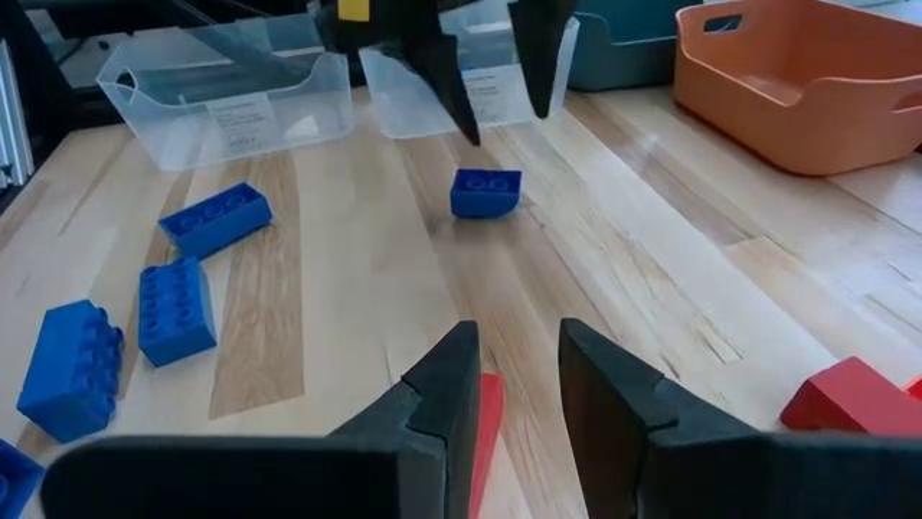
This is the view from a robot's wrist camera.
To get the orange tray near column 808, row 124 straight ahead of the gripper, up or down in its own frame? In the tool frame, pointing straight at the orange tray near column 808, row 124 requires the gripper to move up.
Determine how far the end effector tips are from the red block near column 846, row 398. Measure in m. The Euclidean distance from the gripper fingertips to the red block near column 846, row 398 is 0.164 meters.
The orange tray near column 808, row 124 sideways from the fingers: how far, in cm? The left/right displacement of the orange tray near column 808, row 124 relative to the tool tip is 22.8 centimeters right.
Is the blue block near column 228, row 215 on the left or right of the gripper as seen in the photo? To center on the blue block near column 228, row 215, the arm must translate left.
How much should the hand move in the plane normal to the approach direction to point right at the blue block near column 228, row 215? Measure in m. The alignment correction needed for the blue block near column 228, row 215 in the tool frame is 0.176 meters left and 0.025 meters down.
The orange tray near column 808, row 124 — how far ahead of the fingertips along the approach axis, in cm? The fingertips would draw even with the orange tray near column 808, row 124 after a forward move of 24.8 centimeters.
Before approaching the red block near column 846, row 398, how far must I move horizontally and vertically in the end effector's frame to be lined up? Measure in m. The sideways and vertical offset from the gripper's axis to the red block near column 846, row 398 is 0.140 meters right and 0.061 meters down.
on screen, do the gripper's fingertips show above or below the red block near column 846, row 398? The gripper's fingertips appear above the red block near column 846, row 398 in the camera image.
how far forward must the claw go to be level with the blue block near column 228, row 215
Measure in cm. In the pointing direction, the distance still to close between the jaws and the blue block near column 228, row 215 is 21.2 centimeters.
